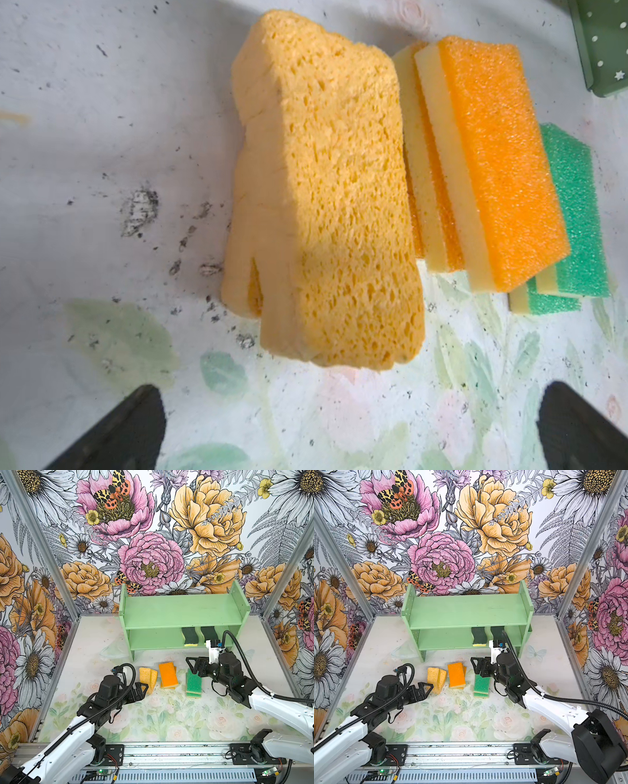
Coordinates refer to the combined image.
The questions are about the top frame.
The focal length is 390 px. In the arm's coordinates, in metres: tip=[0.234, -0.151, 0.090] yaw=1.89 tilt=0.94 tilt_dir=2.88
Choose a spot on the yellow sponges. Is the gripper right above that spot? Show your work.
Yellow sponges: at (330, 190)
Going straight down, the gripper lands at: (227, 371)
Offset right in the image: about 0.006 m
Offset up in the image: about 0.058 m
Image right, in the arm's axes = (cos(yaw), sin(yaw)) = (cos(1.89), sin(1.89)) = (-0.314, 0.949)
Image up, in the arm's axes = (-sin(yaw), cos(yaw)) = (-0.949, -0.314)
Move = offset right * image right + offset up * image up = 0.006 * (-0.314, 0.949) + 0.058 * (-0.949, -0.314) = (-0.057, -0.013) m
Goal = tip + move = (0.234, -0.151) + (-0.057, -0.013) = (0.177, -0.164) m
Length of the move = sqrt((-0.057)^2 + (-0.013)^2) = 0.058 m
Lined up (within 0.02 m)? 0.058 >= 0.02, so no
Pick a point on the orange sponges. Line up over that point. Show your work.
Orange sponges: at (496, 155)
Going straight down, the gripper lands at: (227, 371)
Offset right in the image: about 0.101 m
Offset up in the image: about 0.090 m
Image right, in the arm's axes = (cos(yaw), sin(yaw)) = (cos(1.89), sin(1.89)) = (-0.314, 0.949)
Image up, in the arm's axes = (-sin(yaw), cos(yaw)) = (-0.949, -0.314)
Move = offset right * image right + offset up * image up = 0.101 * (-0.314, 0.949) + 0.090 * (-0.949, -0.314) = (-0.117, 0.068) m
Goal = tip + move = (0.234, -0.151) + (-0.117, 0.068) = (0.117, -0.083) m
Length of the move = sqrt((-0.117)^2 + 0.068^2) = 0.135 m
Lined up before moving (within 0.02 m)? 0.135 >= 0.02, so no
